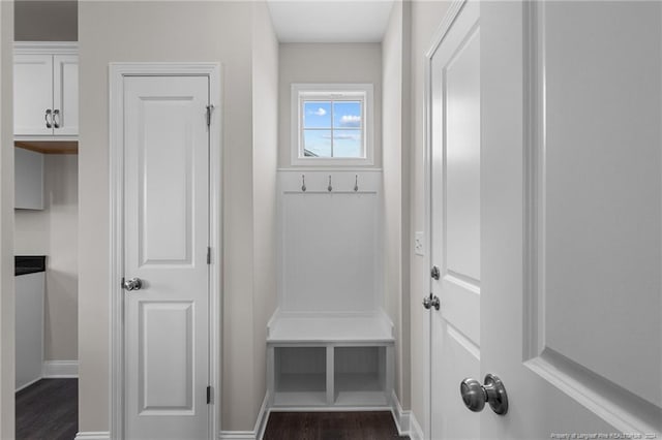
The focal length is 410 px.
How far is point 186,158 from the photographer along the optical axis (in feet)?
7.30

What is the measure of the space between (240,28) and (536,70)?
2.04 metres

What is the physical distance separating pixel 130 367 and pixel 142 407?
0.77 feet

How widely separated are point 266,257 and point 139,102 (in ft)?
4.01

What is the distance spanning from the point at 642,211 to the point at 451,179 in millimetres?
1264

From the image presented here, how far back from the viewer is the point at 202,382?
7.30 feet

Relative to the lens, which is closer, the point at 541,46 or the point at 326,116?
the point at 541,46

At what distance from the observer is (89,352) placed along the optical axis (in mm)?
2248

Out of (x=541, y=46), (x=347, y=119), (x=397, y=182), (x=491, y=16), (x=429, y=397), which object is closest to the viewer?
(x=541, y=46)

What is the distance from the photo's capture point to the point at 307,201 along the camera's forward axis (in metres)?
3.38

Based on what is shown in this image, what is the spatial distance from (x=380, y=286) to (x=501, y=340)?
2.73 m

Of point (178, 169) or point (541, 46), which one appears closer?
point (541, 46)

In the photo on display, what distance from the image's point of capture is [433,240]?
74.2 inches

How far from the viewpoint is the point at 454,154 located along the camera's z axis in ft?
5.17

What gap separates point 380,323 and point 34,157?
2965 millimetres

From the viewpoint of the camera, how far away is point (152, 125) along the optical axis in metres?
2.22

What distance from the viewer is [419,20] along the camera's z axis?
2.18 m

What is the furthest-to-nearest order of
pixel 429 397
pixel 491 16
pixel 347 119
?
1. pixel 347 119
2. pixel 429 397
3. pixel 491 16

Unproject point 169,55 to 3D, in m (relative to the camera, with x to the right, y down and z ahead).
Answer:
(-0.88, -0.90, 2.23)

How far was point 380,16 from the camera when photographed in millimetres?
2930

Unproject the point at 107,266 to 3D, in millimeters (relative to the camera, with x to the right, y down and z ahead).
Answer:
(-1237, 260, 2254)

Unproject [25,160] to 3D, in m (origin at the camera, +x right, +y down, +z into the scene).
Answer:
(-2.31, -0.45, 3.08)

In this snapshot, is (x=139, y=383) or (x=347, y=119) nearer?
(x=139, y=383)
